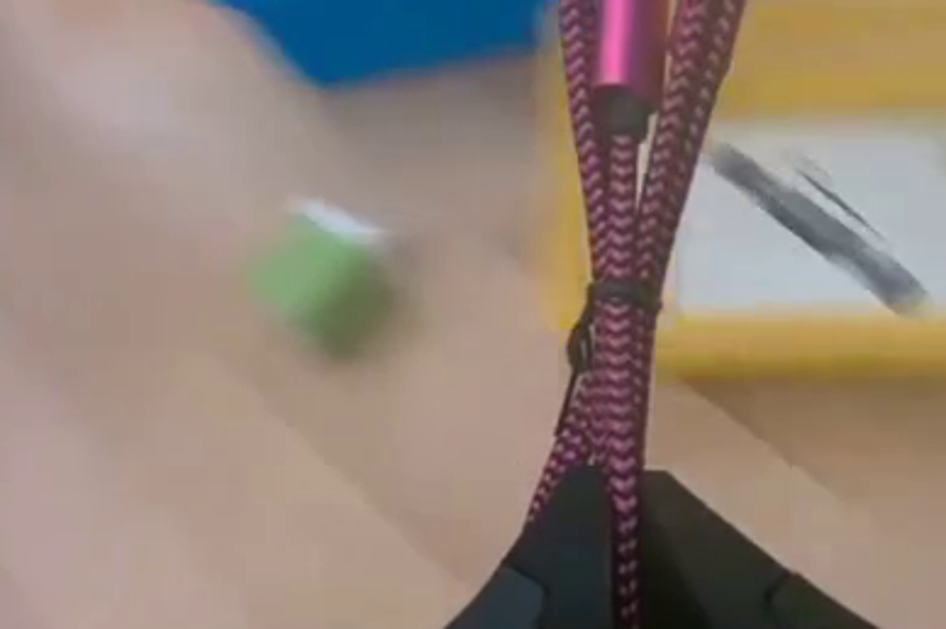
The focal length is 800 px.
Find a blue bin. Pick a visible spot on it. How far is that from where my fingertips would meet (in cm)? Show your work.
Where the fingertips would meet: pixel (632, 531), depth ~ 10.9 cm
Blue bin: pixel (366, 18), depth ~ 28.0 cm
Ahead = object depth - fingertip depth = 28.0 - 10.9 = 17.1 cm
Right of the fingertips ~ -7.7 cm
Down from the fingertips ~ -15.2 cm
Total distance = sqrt(ahead**2 + right**2 + down**2) = sqrt(17.1**2 + (-7.7)**2 + (-15.2)**2) = 24.1 cm
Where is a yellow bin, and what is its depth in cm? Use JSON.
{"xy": [925, 235], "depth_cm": 24.5}
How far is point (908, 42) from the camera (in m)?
0.243
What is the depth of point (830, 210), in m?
0.253
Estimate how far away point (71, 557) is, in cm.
25.5
